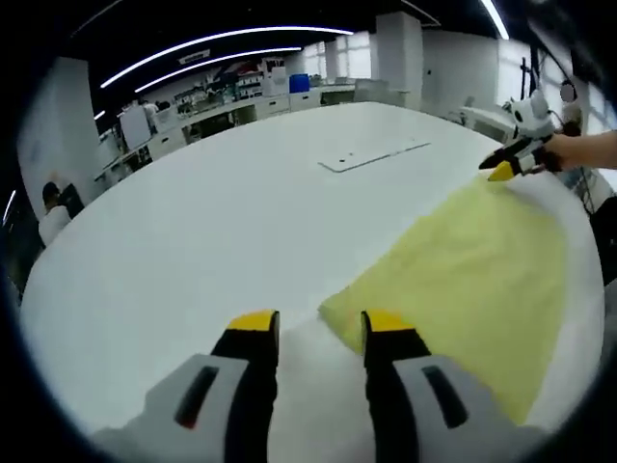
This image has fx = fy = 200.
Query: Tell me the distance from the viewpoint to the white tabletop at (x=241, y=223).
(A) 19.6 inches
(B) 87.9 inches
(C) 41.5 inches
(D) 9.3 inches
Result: (D)
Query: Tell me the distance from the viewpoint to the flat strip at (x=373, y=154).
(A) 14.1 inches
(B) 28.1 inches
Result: (A)
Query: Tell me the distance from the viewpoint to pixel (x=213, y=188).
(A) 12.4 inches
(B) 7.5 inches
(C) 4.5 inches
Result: (A)
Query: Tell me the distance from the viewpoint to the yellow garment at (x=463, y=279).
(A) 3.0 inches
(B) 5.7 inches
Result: (B)
